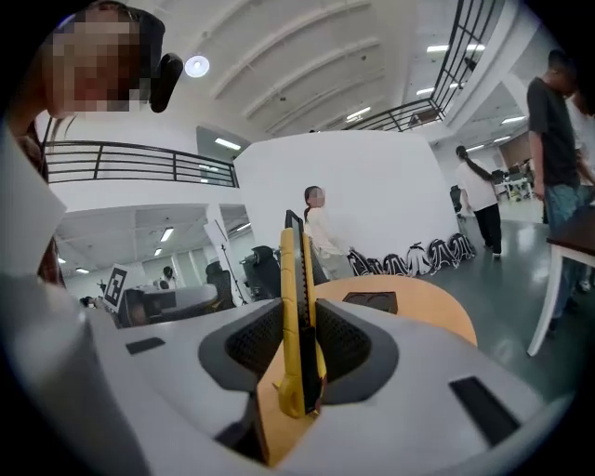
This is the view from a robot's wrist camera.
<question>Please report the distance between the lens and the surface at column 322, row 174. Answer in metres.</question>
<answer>Approx. 2.59 m.</answer>
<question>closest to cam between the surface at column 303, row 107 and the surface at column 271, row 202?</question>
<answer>The surface at column 271, row 202.</answer>
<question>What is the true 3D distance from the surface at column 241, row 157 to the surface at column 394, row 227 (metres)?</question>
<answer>Approx. 4.21 m.</answer>
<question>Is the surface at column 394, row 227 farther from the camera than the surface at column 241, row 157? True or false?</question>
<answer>False.</answer>
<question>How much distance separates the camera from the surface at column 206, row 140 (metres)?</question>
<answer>Approx. 4.23 m.</answer>
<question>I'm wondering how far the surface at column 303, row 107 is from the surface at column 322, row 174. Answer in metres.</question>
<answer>Approx. 5.23 m.</answer>
